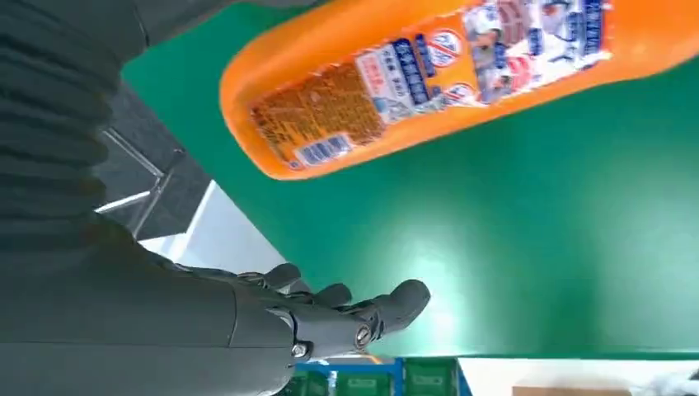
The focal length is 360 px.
The photo places the surface at [221, 64] at a depth of 23.3 cm.
Measured from the camera, the surface at [442, 143] is 24.9 cm away.
